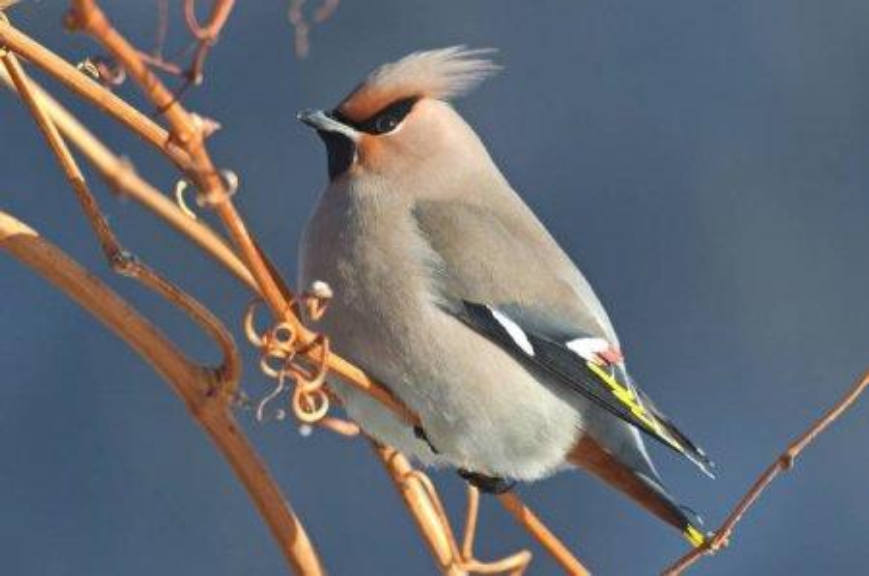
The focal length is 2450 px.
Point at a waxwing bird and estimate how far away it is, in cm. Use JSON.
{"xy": [470, 298], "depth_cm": 73.2}
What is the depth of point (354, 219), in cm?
74.2
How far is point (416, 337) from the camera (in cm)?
71.5
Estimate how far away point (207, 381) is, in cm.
54.0
